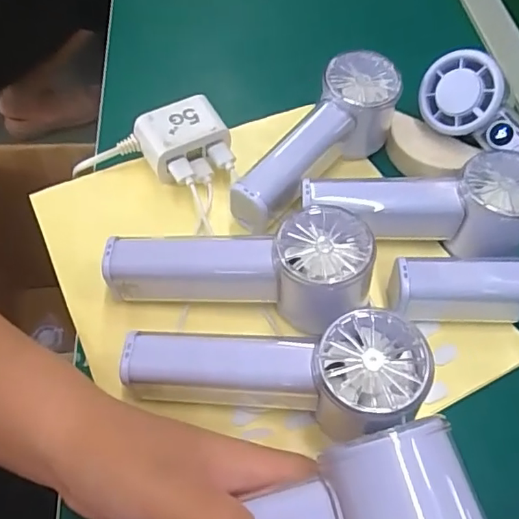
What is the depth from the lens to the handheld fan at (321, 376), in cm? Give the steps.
Edge pixels: (125, 386), (433, 355)
Real span parallel to the image plane: about 15.6 cm
Span in pixels = sqrt((433 - 125)^2 + (386 - 355)^2) = 310 px
Focal length: about 520 px
Depth = focal length * real span / span in pixels = 520 * 15.6 / 310 = 26.2 cm
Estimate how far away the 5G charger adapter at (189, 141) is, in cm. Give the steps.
Edge pixels: (144, 157), (217, 113)
Real span parallel to the image plane: about 6.1 cm
Span in pixels = sqrt((217 - 144)^2 + (157 - 113)^2) = 85 px
Depth = focal length * real span / span in pixels = 520 * 6.1 / 85 = 37.3 cm
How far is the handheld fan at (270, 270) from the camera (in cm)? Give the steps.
Edge pixels: (108, 239), (369, 288)
Real span parallel to the image plane: about 15.3 cm
Span in pixels = sqrt((369 - 108)^2 + (288 - 239)^2) = 266 px
Depth = focal length * real span / span in pixels = 520 * 15.3 / 266 = 29.9 cm
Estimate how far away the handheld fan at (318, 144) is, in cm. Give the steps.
Edge pixels: (388, 59), (252, 233)
Real span parallel to the image plane: about 15.3 cm
Span in pixels = sqrt((388 - 252)^2 + (233 - 59)^2) = 221 px
Depth = focal length * real span / span in pixels = 520 * 15.3 / 221 = 36.0 cm
